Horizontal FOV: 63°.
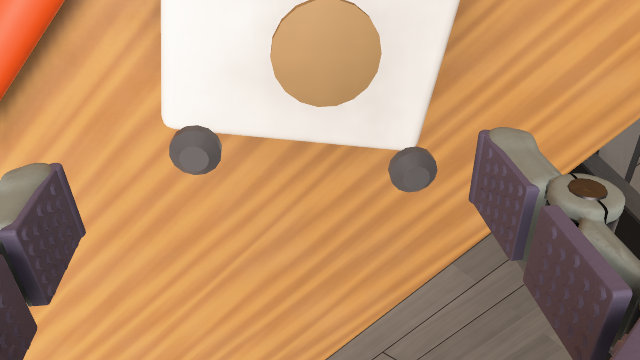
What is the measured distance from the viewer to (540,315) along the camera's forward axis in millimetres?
1602

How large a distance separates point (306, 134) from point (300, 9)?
0.08 metres

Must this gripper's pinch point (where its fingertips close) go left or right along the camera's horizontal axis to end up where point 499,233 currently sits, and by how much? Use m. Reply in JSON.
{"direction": "right", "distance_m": 0.056}

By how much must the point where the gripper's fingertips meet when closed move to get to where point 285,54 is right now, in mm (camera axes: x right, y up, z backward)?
(0, 40, -24)

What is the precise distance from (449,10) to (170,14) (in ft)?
0.37

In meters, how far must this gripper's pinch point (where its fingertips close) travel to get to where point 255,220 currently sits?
0.24

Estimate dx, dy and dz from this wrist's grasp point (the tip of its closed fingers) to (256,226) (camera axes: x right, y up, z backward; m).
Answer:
(-0.035, -0.034, -0.236)

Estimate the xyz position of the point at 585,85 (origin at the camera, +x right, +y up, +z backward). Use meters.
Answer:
(0.173, 0.062, -0.338)

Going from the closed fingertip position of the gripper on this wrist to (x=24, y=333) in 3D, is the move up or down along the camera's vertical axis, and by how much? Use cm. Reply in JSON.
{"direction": "down", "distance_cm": 3.2}

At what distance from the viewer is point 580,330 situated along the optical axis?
9.8 centimetres

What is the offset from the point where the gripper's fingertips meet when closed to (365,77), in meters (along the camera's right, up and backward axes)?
(0.026, 0.034, -0.032)

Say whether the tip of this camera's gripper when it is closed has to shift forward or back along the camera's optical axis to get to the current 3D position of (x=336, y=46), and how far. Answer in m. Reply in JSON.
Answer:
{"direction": "forward", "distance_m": 0.024}

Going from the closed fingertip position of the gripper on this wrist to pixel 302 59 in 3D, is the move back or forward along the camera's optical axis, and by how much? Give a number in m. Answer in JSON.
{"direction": "forward", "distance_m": 0.025}

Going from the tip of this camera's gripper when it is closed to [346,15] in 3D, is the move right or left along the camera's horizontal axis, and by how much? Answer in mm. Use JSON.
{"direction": "right", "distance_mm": 19}

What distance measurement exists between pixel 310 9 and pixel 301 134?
8.4 centimetres

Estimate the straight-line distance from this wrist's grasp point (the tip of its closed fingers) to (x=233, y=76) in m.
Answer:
0.09

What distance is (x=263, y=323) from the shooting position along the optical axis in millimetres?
432

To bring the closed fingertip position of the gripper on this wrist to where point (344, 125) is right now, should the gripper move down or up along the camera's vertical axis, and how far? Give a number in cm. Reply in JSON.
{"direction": "up", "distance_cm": 2.5}

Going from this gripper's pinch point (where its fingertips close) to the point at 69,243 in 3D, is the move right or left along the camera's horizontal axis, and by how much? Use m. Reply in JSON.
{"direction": "left", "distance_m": 0.051}

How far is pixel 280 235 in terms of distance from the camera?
38.2cm
